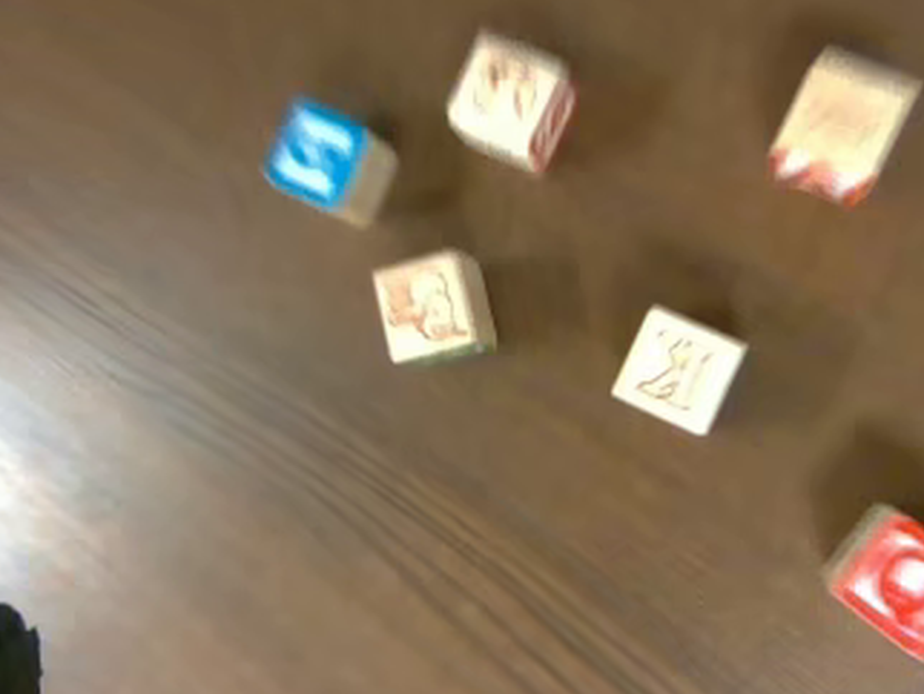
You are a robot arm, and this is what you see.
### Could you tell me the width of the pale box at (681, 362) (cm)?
I'd put it at 3.2 centimeters.

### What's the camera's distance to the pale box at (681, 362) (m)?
Its depth is about 0.294 meters.

